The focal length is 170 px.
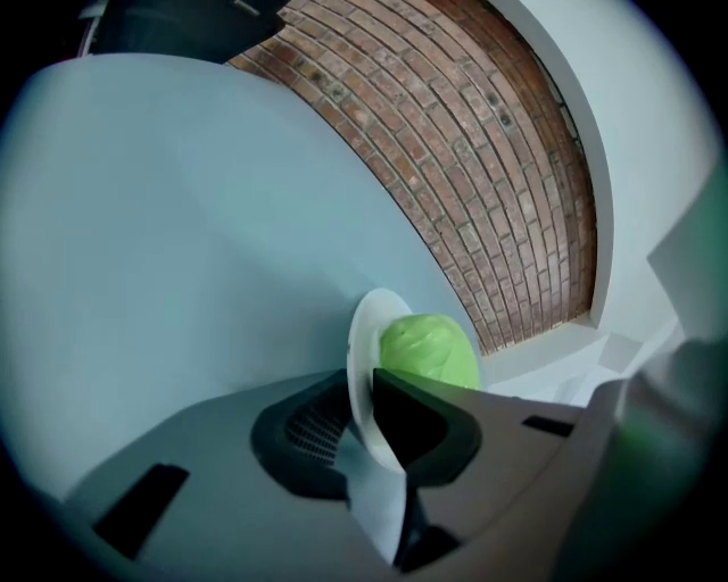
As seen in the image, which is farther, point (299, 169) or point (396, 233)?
point (396, 233)

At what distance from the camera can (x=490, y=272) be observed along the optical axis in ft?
1.879

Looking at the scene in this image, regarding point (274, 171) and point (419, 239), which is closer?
point (274, 171)

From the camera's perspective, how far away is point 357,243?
8.10 inches

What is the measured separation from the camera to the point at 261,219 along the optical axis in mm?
110

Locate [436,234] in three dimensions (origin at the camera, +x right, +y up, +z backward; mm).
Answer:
(247, 182, -543)

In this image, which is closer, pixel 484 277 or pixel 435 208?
pixel 435 208

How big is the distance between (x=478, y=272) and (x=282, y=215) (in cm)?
68.5

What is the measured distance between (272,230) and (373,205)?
256 millimetres

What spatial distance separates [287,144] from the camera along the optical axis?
0.177 metres

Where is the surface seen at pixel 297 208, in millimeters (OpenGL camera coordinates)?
(-61, 74, -146)

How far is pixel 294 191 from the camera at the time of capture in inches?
5.98

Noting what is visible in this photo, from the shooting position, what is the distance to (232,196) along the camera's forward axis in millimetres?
96

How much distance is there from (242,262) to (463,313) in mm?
737

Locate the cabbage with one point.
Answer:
(432, 352)

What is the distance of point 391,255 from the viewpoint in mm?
278

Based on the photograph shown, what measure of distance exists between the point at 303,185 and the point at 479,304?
0.789 m

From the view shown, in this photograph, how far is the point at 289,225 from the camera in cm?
13.1

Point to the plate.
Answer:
(364,337)
